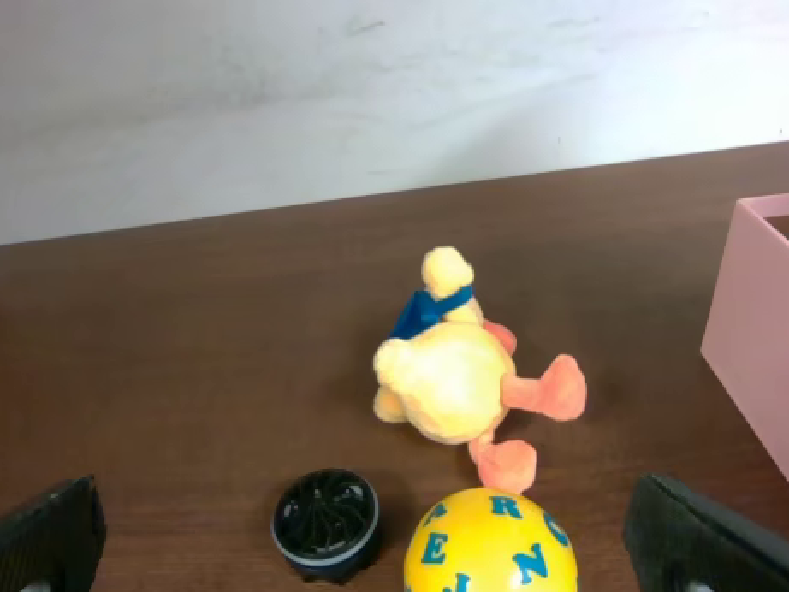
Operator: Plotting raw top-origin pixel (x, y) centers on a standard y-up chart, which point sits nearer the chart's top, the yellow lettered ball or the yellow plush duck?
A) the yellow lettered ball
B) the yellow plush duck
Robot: A
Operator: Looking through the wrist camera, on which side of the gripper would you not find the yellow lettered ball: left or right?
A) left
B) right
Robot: A
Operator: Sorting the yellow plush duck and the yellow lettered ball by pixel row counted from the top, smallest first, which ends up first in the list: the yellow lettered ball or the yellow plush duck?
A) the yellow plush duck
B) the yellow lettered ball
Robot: A
